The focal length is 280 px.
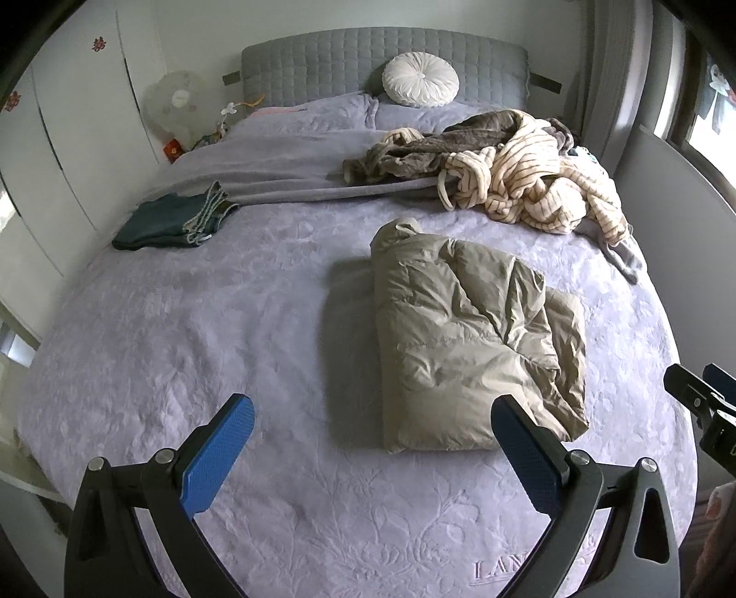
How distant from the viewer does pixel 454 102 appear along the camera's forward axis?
1101mm

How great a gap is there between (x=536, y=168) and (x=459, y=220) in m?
0.24

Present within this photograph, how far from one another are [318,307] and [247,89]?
1.66 m

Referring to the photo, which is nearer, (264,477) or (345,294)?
(264,477)

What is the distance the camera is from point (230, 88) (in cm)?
127.5

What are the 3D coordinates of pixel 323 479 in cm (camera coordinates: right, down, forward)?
(-6.1, 22.0, 32.9)

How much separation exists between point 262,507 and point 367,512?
0.14m

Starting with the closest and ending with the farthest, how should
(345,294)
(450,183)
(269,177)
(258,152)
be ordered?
(345,294)
(450,183)
(269,177)
(258,152)

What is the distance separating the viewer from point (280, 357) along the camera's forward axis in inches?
17.19

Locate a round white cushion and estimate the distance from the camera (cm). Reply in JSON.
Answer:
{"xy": [421, 78], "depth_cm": 99.1}

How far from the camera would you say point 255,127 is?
108.7 centimetres

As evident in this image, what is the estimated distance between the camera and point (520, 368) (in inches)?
11.87

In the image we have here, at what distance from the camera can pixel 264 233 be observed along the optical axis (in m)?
0.62

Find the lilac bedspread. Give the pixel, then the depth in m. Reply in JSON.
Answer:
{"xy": [207, 331], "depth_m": 0.456}

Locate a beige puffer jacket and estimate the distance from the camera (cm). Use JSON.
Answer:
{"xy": [469, 341], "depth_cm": 32.1}

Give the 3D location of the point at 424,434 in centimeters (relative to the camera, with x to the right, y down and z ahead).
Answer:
(6.0, 13.0, 28.3)

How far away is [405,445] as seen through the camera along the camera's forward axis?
0.971 feet

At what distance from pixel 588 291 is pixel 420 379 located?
0.47 meters

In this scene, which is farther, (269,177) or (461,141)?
(269,177)

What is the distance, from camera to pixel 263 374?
420 millimetres
